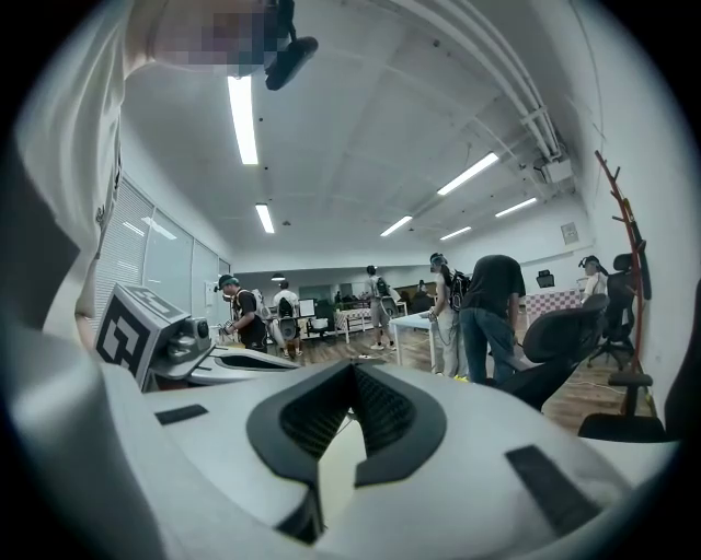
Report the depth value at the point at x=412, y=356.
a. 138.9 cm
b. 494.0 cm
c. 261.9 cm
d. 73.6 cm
c
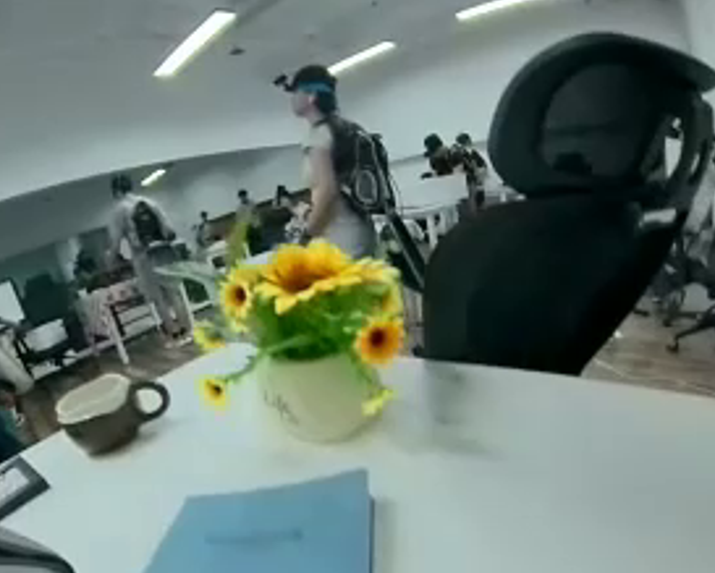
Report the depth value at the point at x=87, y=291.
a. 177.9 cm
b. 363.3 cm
b
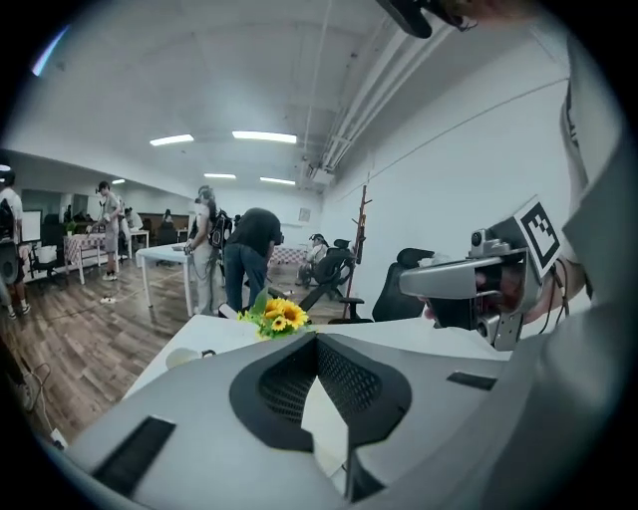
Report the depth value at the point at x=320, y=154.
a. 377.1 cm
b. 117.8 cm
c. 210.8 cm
a
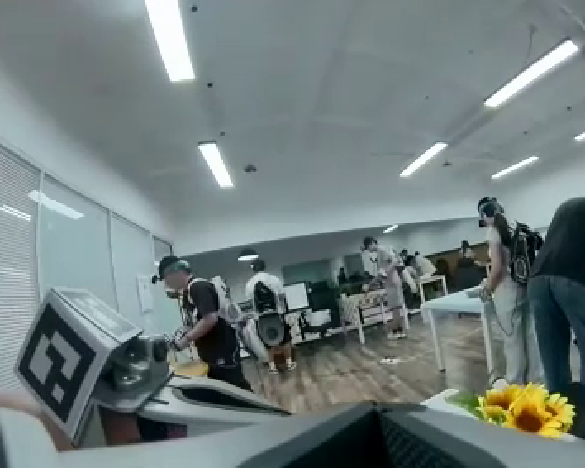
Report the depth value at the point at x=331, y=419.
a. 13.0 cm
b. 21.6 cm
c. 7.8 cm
c
